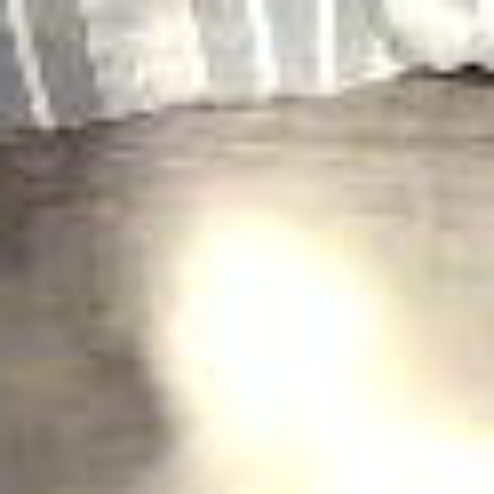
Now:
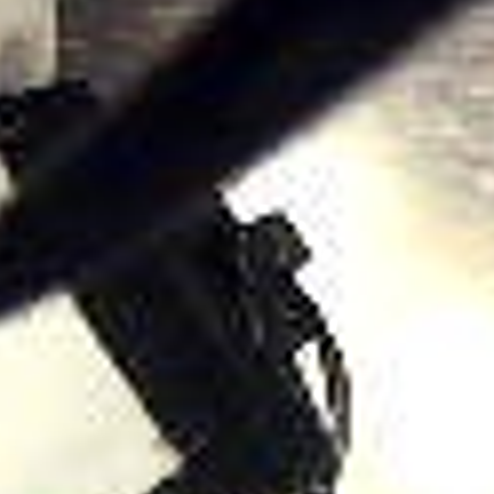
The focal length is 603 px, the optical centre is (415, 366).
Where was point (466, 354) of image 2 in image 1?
[444, 413]
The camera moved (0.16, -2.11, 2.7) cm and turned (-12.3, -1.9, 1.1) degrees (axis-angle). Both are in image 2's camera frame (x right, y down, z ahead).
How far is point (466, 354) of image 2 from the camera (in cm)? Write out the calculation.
In image 1: (444, 413)
Lens distortion: small
Corrected for the turn = (444, 413) rotated by (12.3, 1.9, -1.1) degrees = (464, 282)
Disparity in y = 282 - 354 = -72 px
Pixels from centre = 282 - 366 = -84 px
Depth = (focal length * move down - pixels from centre * move ahead) / disparity = (603 * (-2.11) - (-84) * 2.7) / (-72) = (-1272.33 - (-226.8)) / (-72) = -1045.53 / (-72) = 14.5 cm
